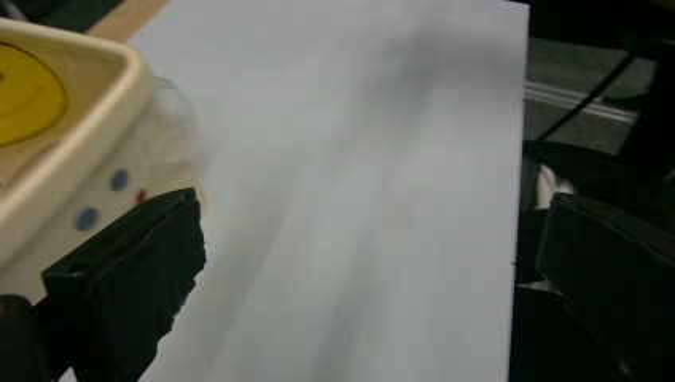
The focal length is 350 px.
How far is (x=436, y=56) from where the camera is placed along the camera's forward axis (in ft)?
1.405

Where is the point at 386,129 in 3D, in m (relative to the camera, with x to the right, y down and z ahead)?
(0.051, -0.065, 0.364)

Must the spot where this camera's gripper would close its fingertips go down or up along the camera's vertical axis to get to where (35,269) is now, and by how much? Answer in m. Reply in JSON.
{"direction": "down", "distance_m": 0.031}

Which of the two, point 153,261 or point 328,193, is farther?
point 328,193

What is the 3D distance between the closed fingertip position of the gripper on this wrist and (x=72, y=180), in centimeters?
15.4

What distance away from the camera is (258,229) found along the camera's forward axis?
303mm

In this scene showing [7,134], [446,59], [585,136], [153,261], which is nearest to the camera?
[153,261]

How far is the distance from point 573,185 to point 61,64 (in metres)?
0.454

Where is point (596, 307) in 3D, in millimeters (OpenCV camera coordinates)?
(54, 25, 72)

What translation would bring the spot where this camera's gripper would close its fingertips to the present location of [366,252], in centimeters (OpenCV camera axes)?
(1.5, 4.4, 17.6)

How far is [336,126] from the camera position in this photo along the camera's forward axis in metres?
0.367

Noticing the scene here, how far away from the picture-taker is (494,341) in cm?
25.1

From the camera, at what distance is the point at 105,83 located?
0.766 ft

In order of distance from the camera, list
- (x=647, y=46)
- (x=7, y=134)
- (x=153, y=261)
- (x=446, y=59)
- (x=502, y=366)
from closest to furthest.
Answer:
(x=153, y=261), (x=502, y=366), (x=7, y=134), (x=647, y=46), (x=446, y=59)

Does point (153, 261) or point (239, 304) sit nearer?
point (153, 261)

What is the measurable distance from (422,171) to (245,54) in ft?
0.886

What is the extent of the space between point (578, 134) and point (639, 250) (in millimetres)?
1328

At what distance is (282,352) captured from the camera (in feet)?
0.816

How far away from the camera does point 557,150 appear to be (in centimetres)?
40.2

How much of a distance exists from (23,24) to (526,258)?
0.410 m

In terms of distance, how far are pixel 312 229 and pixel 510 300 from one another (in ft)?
0.549

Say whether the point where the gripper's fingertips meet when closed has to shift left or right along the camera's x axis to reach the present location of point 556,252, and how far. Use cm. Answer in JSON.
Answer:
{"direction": "right", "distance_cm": 4.4}

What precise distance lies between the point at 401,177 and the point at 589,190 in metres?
0.186

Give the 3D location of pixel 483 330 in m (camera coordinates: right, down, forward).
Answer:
(0.108, 0.103, 0.255)

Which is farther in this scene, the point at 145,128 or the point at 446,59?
the point at 446,59

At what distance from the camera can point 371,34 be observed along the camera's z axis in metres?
0.455

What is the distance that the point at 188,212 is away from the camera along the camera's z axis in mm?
84
